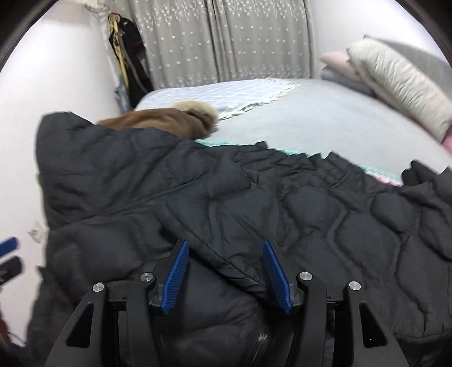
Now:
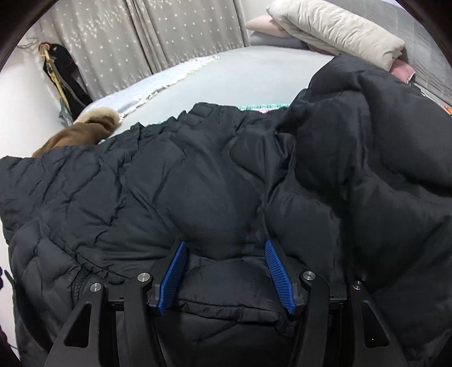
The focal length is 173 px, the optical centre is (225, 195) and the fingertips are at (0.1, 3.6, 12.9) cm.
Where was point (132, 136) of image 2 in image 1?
[261, 156]
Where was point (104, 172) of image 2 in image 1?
[261, 191]
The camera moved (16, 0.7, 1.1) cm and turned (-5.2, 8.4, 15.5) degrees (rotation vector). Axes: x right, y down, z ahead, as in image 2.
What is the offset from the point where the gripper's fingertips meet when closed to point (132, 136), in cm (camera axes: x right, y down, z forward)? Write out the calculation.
In image 1: (261, 156)
Lens distortion: too large to triangulate
Depth ≈ 25.5 cm
Right of the camera ≈ -16.3 cm
Down from the camera ≈ -10.3 cm
From the fingertips = (right, down, depth) - fingertips = (-16.3, -10.3, 25.5) - (0.1, 3.6, 12.9) = (-16.4, -13.9, 12.6) cm
Would closing now pinch that exact spot? no
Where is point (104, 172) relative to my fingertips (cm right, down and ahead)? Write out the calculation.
In image 1: (261, 191)
Lens distortion: too large to triangulate
Depth ≈ 16.7 cm
Right of the camera ≈ -14.5 cm
Down from the camera ≈ -2.7 cm
From the fingertips = (right, down, depth) - fingertips = (-14.5, -2.7, 16.7) - (0.1, 3.6, 12.9) = (-14.6, -6.3, 3.8) cm
Would closing now pinch that exact spot? no
